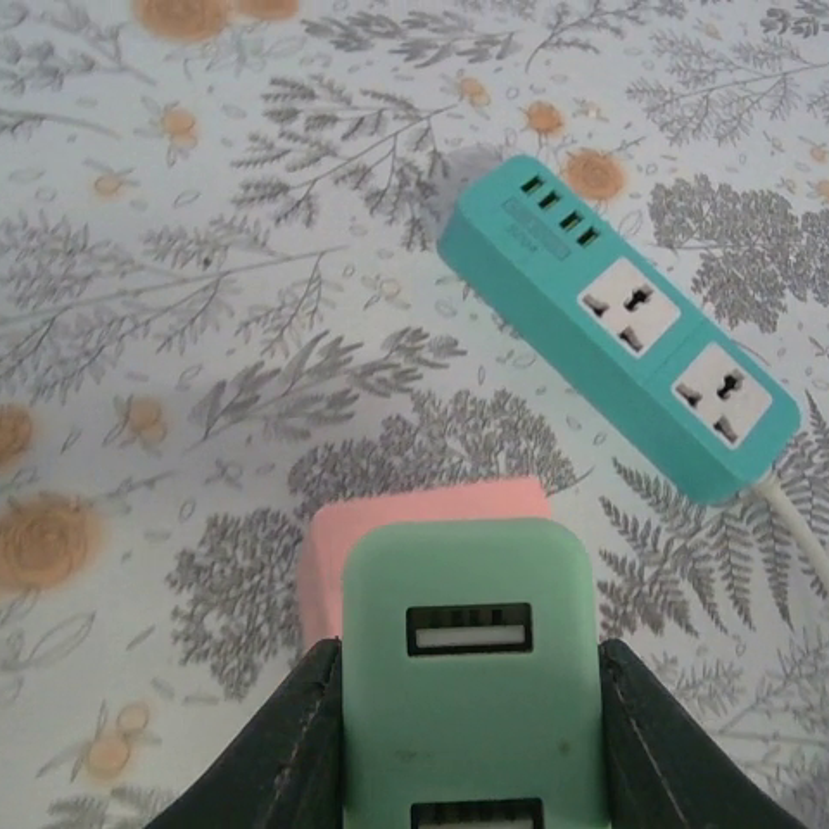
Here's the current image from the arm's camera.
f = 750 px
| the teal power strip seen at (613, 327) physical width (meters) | 0.057 |
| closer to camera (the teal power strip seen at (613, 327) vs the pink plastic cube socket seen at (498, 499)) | pink plastic cube socket |
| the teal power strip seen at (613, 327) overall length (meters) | 0.159 |
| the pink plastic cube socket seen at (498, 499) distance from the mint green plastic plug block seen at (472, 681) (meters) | 0.111 |
